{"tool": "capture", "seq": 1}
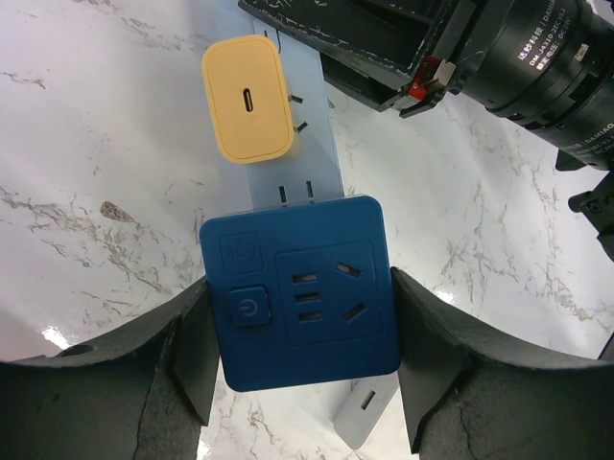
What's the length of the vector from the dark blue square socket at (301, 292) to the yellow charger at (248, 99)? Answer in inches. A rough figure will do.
approximately 3 in
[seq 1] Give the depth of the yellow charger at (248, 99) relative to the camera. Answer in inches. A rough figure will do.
approximately 5 in
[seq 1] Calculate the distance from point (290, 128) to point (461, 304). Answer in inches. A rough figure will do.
approximately 8 in
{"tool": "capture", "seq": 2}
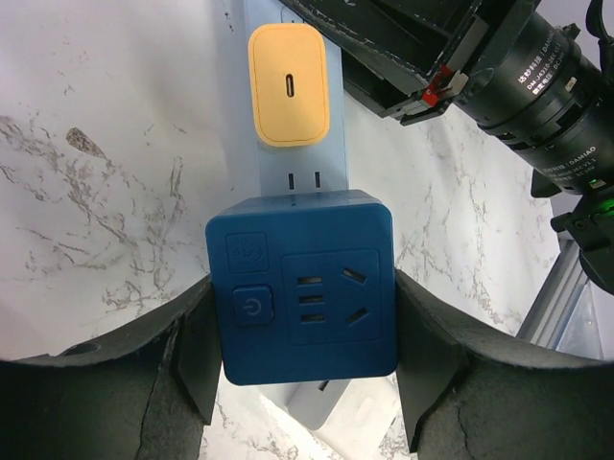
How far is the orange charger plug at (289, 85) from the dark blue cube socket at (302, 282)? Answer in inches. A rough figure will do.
approximately 3 in
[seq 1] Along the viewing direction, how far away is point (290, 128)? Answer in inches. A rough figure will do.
approximately 5 in
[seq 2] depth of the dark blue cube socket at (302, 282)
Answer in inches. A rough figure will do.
approximately 5 in
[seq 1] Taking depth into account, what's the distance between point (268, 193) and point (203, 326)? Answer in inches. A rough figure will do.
approximately 3 in
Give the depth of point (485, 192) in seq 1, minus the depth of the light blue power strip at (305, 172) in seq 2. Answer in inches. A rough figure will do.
4 in
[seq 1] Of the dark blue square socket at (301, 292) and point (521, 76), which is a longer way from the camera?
point (521, 76)
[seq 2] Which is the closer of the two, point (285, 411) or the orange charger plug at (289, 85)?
the orange charger plug at (289, 85)
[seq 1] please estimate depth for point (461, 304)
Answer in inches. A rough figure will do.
approximately 11 in
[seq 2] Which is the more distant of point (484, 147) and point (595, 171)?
point (484, 147)
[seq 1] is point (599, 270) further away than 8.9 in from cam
yes
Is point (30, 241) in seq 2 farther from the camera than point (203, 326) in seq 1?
yes
